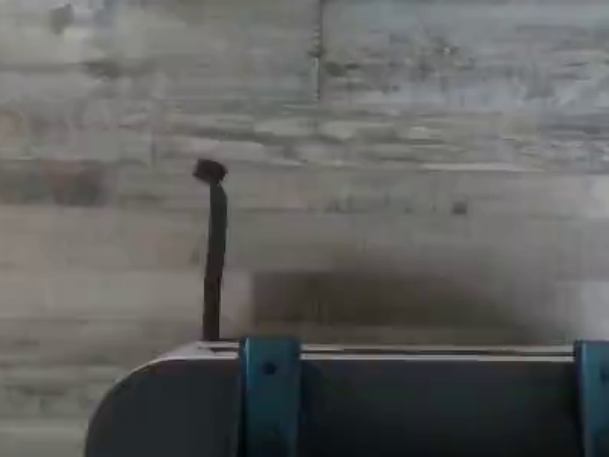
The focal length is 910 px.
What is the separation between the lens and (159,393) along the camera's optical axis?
2.156 feet

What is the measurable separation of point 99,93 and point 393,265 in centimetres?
36.8

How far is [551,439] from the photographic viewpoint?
63.1 cm

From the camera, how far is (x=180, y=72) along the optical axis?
1004 mm

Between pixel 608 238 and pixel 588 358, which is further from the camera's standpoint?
pixel 608 238

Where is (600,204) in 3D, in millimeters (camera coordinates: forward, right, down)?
(960, 315, -25)

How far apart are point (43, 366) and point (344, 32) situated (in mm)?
484

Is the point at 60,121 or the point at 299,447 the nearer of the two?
the point at 299,447

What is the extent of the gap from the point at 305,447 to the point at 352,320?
1.126 ft

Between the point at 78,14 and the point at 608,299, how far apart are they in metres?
0.647

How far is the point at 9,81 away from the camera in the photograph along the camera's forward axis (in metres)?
1.022

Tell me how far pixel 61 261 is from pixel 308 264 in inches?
10.49

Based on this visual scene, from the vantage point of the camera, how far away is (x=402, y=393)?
25.22 inches

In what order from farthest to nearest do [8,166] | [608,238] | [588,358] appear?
[8,166] → [608,238] → [588,358]

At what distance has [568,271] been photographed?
0.962 m

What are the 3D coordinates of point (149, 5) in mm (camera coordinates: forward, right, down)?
(1008, -166, -241)

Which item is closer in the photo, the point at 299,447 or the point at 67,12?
the point at 299,447

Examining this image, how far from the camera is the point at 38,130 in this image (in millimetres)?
1019

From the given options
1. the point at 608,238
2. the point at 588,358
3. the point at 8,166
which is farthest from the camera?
the point at 8,166

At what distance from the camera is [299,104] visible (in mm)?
991

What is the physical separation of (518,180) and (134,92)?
0.425 metres

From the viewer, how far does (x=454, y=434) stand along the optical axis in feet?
2.087

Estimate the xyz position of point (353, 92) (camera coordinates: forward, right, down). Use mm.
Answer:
(985, 53, -147)
